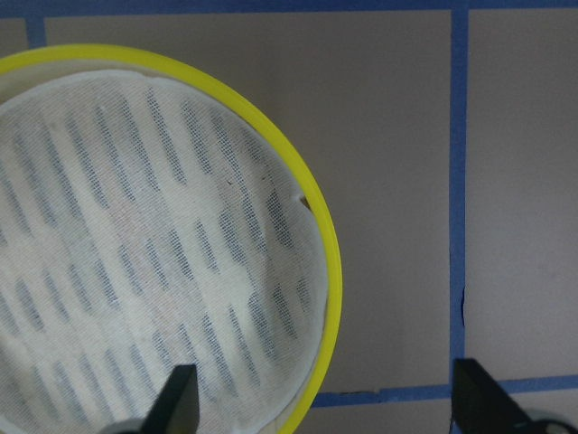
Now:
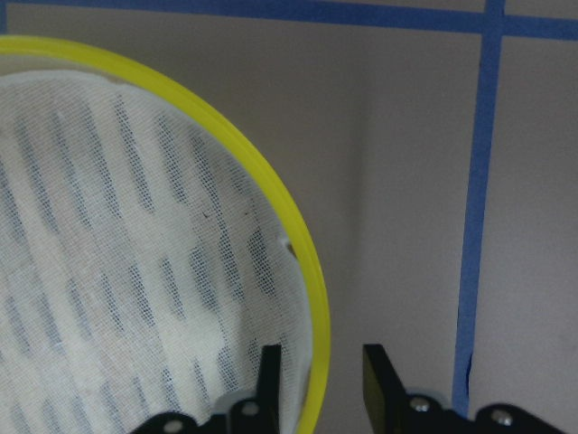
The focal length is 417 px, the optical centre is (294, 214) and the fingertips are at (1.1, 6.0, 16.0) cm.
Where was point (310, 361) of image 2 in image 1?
[327, 295]
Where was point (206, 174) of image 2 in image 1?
[227, 147]
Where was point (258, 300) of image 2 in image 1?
[279, 251]
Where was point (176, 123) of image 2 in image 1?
[200, 106]
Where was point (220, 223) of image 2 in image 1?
[242, 188]
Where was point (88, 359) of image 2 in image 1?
[141, 311]
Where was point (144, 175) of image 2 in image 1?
[176, 153]
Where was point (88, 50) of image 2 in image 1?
[129, 51]
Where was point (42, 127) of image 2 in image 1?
[89, 120]
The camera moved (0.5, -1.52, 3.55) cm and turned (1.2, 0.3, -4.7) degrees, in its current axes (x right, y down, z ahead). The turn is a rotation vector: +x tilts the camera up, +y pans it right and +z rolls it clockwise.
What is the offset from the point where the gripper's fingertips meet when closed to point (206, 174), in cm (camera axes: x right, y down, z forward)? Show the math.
Same point in image 1: (227, 147)
Lens distortion: small
Corrected for the turn = (227, 147) rotated by (-1.2, -0.3, 4.7) degrees = (230, 151)
Shift in x = 230 - 206 = 24 px
Pixels from centre = 230 - 294 = -64 px
Depth = (focal length × move right - pixels from centre × move ahead) / shift = (417 × 0.5 - (-64) × 3.55) / 24 = (208.5 - (-227.2)) / 24 = 435.7 / 24 = 18.2 cm
Right of the camera = (x - centre x) × depth / focal length = (206 - 294) × 18.2 / 417 = -3.8 cm
Down from the camera = (y - centre y) × depth / focal length = (174 - 214) × 18.2 / 417 = -1.7 cm
From the fingertips = (right, down, depth) - fingertips = (-3.8, -1.7, 18.2) - (1.1, 6.0, 16.0) = (-4.9, -7.7, 2.2) cm
If I closed now, would that point be between the fingertips? no
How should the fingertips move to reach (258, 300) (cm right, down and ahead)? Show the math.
Same point in image 1: (279, 251)
Lens distortion: small
Corrected for the turn = (279, 251) rotated by (-1.2, -0.3, 4.7) degrees = (273, 258)
Shift in y = 258 - 300 = -42 px
Pixels from centre = 258 - 214 = 44 px
Depth = (focal length × move down - pixels from centre × move ahead) / shift = (417 × (-1.52) - 44 × 3.55) / (-42) = (-633.84 - 156.2) / (-42) = -790.04 / (-42) = 18.8 cm
Right of the camera = (x - centre x) × depth / focal length = (258 - 294) × 18.8 / 417 = -1.6 cm
Down from the camera = (y - centre y) × depth / focal length = (300 - 214) × 18.8 / 417 = 3.9 cm
From the fingertips = (right, down, depth) - fingertips = (-1.6, 3.9, 18.8) - (1.1, 6.0, 16.0) = (-2.7, -2.1, 2.8) cm
If I closed now, would that point be between the fingertips? no
